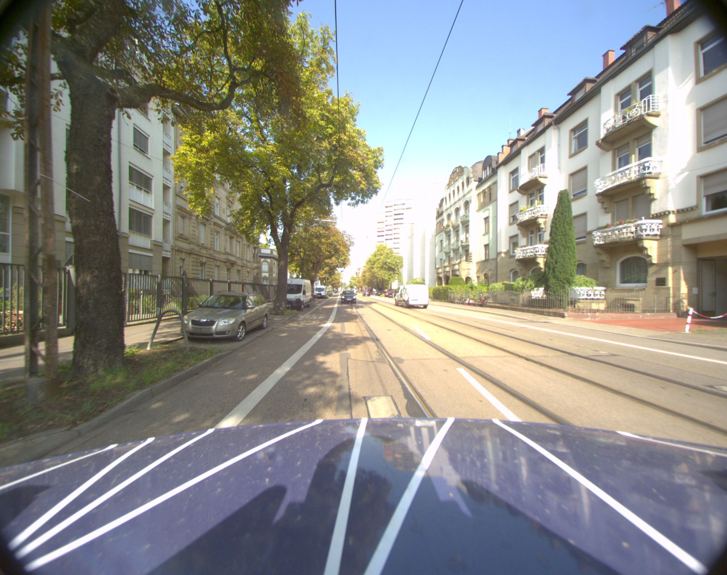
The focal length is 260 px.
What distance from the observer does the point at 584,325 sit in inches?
481

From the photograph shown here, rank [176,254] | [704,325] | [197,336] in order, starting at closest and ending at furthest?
[197,336], [704,325], [176,254]

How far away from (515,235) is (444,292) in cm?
946

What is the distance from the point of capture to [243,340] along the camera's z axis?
8155 mm

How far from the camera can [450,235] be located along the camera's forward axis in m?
42.7

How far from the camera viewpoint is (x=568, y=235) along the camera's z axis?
14.7 m

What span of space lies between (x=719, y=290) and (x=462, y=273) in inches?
854

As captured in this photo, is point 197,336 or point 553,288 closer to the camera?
point 197,336

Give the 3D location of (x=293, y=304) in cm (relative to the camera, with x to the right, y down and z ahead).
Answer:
(-503, 101, 1796)

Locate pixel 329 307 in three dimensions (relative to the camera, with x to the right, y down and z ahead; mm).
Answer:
(-3259, 1570, 23329)

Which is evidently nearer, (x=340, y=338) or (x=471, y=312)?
(x=340, y=338)

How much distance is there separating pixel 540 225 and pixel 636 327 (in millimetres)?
14727

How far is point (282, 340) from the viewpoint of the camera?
8.79 meters

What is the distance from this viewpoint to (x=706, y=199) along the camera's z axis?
13.1 metres

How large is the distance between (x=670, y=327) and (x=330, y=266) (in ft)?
181

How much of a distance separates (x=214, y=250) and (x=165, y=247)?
24.8ft

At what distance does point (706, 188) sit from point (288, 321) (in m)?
22.5

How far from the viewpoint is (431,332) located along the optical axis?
32.1 ft

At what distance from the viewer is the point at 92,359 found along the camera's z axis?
3.89 m

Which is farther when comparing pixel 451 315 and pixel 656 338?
pixel 451 315

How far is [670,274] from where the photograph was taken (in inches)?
548

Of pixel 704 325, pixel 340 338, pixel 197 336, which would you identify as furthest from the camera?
pixel 704 325

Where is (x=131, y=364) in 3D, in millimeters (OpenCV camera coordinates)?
(-4785, 1519, 5235)
